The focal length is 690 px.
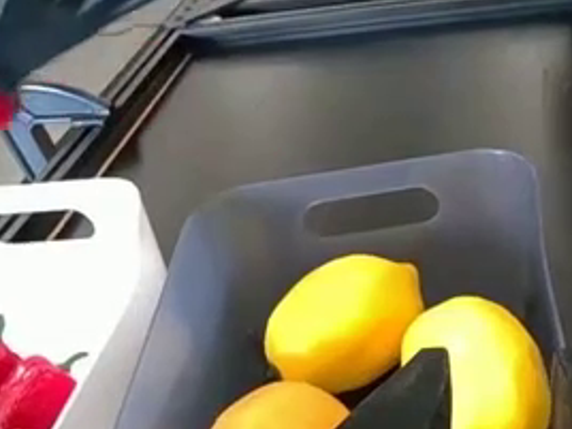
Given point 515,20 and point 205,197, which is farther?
point 515,20

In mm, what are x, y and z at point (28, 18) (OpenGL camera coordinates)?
(-80, 63, -252)

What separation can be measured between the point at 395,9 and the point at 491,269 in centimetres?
34.7

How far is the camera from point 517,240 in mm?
278

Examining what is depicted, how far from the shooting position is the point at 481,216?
27.7 centimetres

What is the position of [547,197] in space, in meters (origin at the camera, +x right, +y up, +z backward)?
(0.142, 0.010, -0.360)

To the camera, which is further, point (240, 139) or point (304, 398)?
point (240, 139)

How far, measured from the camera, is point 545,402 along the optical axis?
0.222 meters

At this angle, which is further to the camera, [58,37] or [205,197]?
[205,197]

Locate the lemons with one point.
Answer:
(344, 319)

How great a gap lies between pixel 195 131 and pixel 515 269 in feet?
0.984

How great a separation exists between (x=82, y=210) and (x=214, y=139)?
18.7 cm

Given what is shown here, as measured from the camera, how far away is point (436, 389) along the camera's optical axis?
84mm

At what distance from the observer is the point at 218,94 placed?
1.858 ft

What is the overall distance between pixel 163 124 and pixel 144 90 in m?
0.055

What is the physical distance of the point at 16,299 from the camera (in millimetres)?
372

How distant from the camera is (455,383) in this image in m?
0.222

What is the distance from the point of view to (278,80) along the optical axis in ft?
1.837
